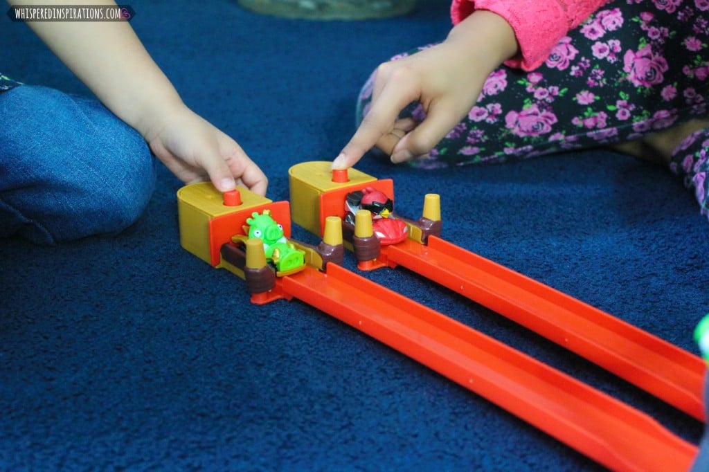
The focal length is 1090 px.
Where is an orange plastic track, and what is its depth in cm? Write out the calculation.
Pixel: (498, 374)
Edges: (286, 277), (688, 467)
Apparent span = √((688 - 286)² + (467 - 277)²) = 445 px
Real span ≈ 27.4 cm
Distance from the camera = focal length · real span / apparent span = 1090 · 27.4 / 445 = 67.1 cm
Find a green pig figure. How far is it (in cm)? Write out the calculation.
Pixel: (274, 241)
Edges: (252, 213), (295, 268)
Apparent span = √((295 - 252)² + (268 - 213)²) = 70 px
Real span ≈ 5.1 cm
Distance from the camera = focal length · real span / apparent span = 1090 · 5.1 / 70 = 79.4 cm
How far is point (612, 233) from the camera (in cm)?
90.5
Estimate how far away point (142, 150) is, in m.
0.906
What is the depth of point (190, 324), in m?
0.759
